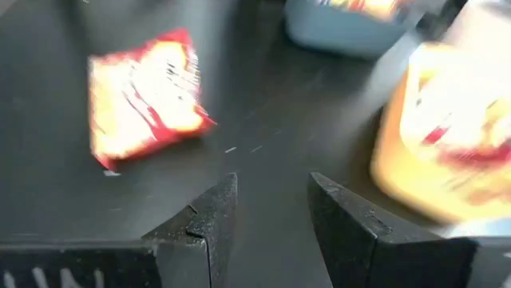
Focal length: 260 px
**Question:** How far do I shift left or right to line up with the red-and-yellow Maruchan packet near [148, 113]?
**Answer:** Left by 4.5 inches

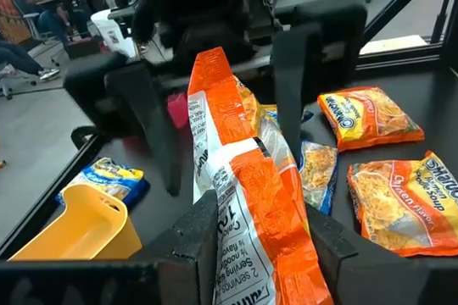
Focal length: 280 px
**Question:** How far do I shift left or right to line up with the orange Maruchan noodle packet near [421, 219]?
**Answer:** Right by 7.5 inches

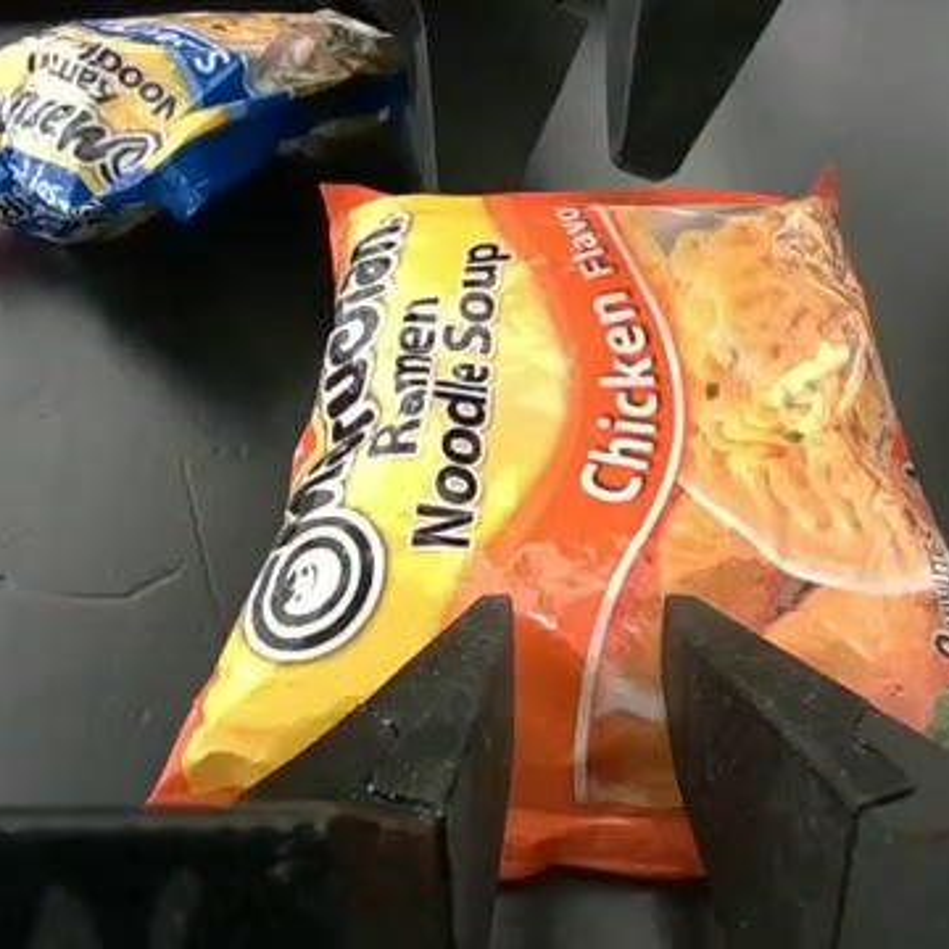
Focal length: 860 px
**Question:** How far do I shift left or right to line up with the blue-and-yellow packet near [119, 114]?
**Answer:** Left by 4.4 inches

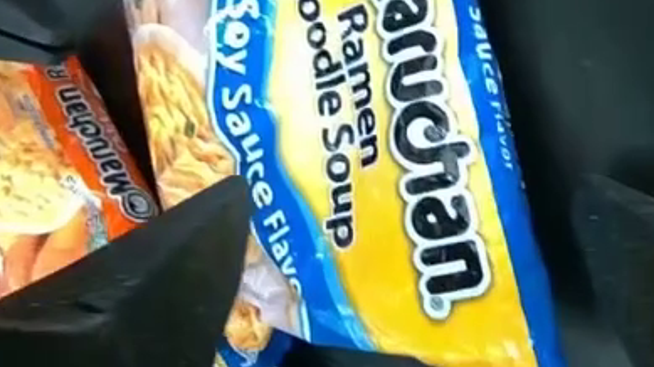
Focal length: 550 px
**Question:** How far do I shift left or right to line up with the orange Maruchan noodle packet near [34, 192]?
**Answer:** Left by 5.3 inches

